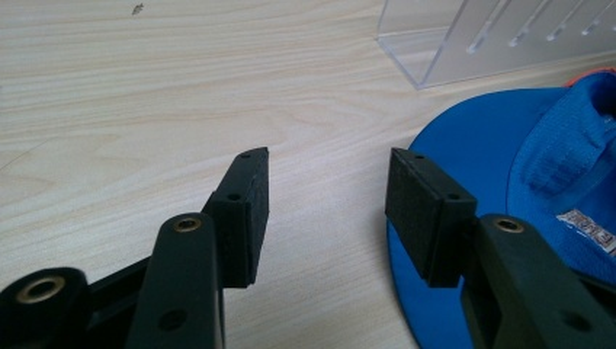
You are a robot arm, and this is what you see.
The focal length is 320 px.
Estimate the camera's range to point column 198, row 130. -> 0.178 meters
Between point column 198, row 130 and point column 47, row 213, how far is it? -> 0.079 meters
What depth would a depth sensor at the camera report for point column 256, row 290? -> 0.134 meters
how far past point column 47, row 213 is point column 180, row 85, depth-wise -> 0.056 meters
Tell me the distance between the camera and point column 573, row 223. -> 0.164 meters
What's the distance from my viewpoint to point column 347, row 233? -> 0.154 meters
What's the camera's distance to point column 562, row 255? -> 0.151 meters
